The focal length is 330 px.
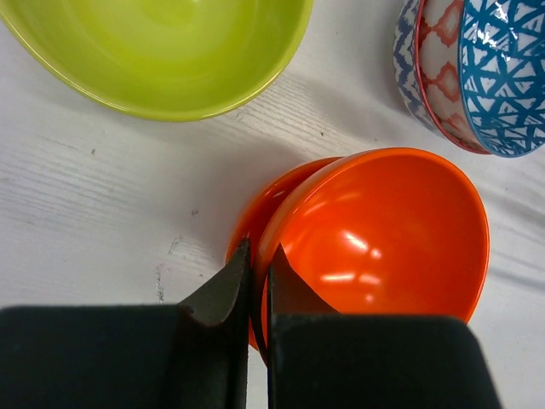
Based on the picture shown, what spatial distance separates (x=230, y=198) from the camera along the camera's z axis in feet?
0.65

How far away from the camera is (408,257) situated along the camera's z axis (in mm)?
179

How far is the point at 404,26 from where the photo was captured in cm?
16.4

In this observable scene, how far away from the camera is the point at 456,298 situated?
0.544 ft

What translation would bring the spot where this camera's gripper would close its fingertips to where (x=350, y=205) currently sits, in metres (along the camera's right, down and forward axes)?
(0.045, -0.025, 0.022)

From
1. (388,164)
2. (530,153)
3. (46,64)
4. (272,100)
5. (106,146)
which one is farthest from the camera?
(530,153)

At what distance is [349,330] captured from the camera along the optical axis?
32 millimetres

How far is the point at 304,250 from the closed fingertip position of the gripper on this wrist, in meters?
0.04

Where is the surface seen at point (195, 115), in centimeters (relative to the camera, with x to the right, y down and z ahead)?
(-3.1, -3.4, 12.4)

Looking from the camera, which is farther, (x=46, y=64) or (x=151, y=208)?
(x=151, y=208)

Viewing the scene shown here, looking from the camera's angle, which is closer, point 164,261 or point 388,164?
point 388,164

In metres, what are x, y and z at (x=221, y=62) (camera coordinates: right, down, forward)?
(-0.026, -0.066, 0.151)

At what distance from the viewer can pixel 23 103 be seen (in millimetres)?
153

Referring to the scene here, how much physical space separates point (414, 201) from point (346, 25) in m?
0.11

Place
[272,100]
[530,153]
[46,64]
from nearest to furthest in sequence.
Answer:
1. [46,64]
2. [272,100]
3. [530,153]

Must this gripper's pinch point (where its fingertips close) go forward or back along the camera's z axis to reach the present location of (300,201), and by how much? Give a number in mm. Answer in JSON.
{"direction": "back", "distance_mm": 36}

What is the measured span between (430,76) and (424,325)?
15.2 cm

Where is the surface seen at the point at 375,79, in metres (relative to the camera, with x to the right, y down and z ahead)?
(0.061, -0.080, 0.208)

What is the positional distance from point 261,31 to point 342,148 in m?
0.09

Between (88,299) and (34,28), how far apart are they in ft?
0.45

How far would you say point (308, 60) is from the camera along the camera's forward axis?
191mm

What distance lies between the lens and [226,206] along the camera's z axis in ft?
0.65

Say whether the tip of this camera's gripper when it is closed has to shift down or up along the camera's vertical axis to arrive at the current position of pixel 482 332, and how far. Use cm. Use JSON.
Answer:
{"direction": "down", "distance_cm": 9.4}

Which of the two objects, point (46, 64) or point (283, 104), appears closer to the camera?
point (46, 64)

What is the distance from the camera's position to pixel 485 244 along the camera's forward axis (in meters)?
0.15

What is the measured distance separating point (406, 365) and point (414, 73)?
16.2 centimetres

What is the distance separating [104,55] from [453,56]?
14.3 centimetres
